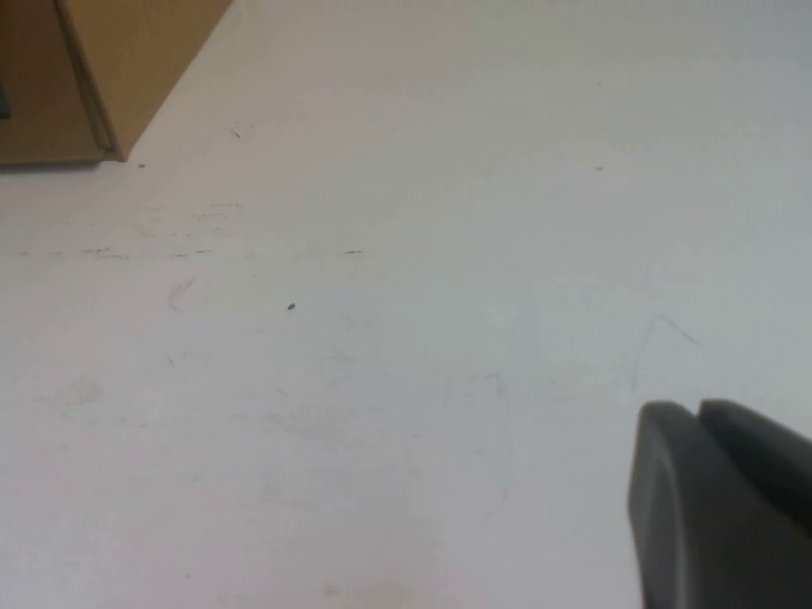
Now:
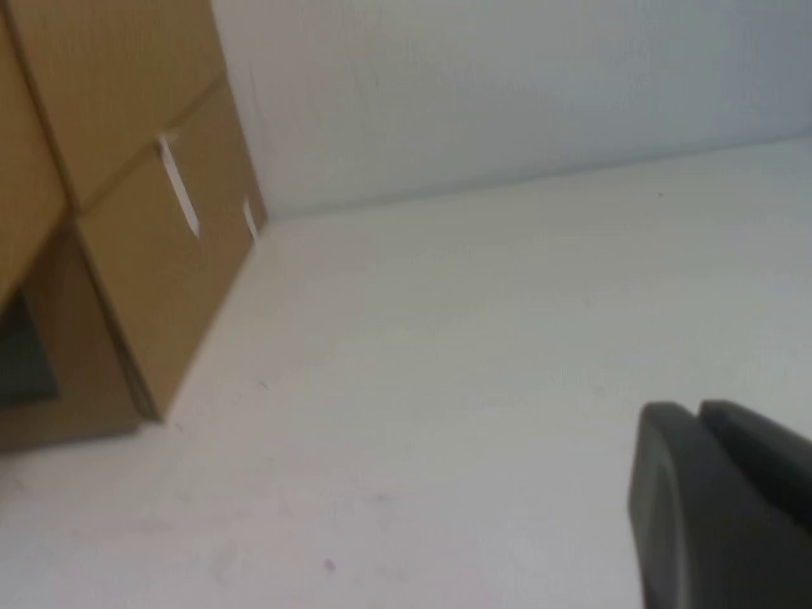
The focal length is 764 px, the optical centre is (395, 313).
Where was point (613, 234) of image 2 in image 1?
[630, 17]
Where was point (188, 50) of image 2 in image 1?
out of view
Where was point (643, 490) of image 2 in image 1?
on the gripper
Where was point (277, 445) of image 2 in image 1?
[245, 194]
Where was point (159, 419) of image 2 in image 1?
[120, 156]
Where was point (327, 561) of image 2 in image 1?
[290, 304]
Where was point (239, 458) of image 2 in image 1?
[204, 202]
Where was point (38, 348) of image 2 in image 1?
out of view
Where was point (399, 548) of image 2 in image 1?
[365, 299]
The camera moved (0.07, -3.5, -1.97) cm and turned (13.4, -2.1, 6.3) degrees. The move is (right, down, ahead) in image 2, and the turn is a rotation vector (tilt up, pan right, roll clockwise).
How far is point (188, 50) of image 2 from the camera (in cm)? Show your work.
Same point in image 1: out of view, so can't triangulate
Depth by eye ≈ 62.2 cm
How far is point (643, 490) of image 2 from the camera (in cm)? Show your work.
Same point in image 1: it moves with the camera, so can't triangulate
Depth by eye ≈ 10.9 cm
